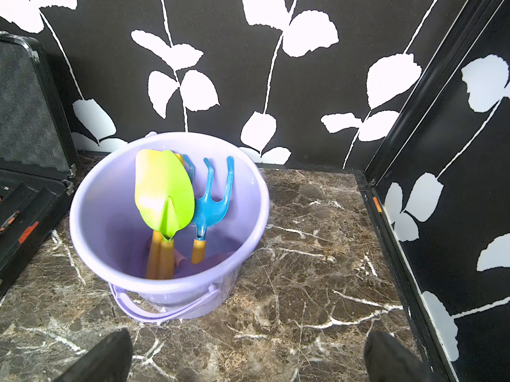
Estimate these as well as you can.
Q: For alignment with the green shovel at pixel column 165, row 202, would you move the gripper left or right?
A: Left.
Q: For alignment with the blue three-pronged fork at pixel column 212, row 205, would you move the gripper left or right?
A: Left.
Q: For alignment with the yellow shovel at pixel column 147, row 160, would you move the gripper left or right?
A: Left.
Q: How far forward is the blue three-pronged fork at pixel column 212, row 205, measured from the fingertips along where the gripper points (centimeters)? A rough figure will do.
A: 25 centimeters.
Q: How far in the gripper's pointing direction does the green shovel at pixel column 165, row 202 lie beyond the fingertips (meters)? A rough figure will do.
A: 0.22 meters.
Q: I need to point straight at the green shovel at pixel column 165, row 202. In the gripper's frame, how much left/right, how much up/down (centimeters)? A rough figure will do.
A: 11 centimeters left and 5 centimeters down.
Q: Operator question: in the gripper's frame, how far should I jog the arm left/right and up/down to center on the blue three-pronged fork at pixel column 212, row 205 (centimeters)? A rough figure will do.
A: 5 centimeters left and 7 centimeters down.
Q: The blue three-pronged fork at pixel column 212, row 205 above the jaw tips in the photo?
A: Yes.
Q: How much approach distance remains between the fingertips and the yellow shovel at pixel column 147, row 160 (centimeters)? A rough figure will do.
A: 24 centimeters.
